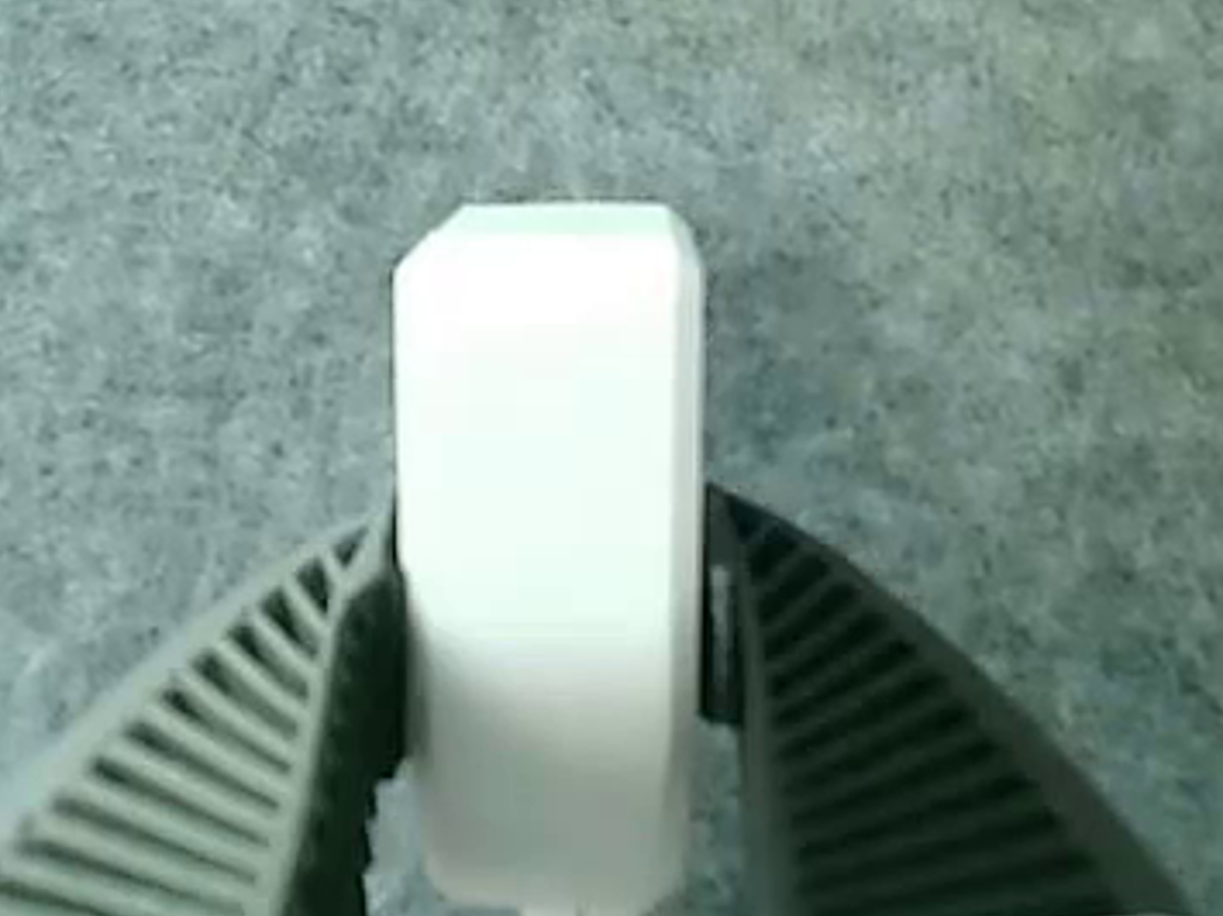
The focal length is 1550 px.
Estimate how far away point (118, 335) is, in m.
0.175
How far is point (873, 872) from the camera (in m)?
0.086
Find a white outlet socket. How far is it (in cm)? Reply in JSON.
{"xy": [549, 480], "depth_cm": 11.3}
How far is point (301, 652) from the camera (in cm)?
10.6
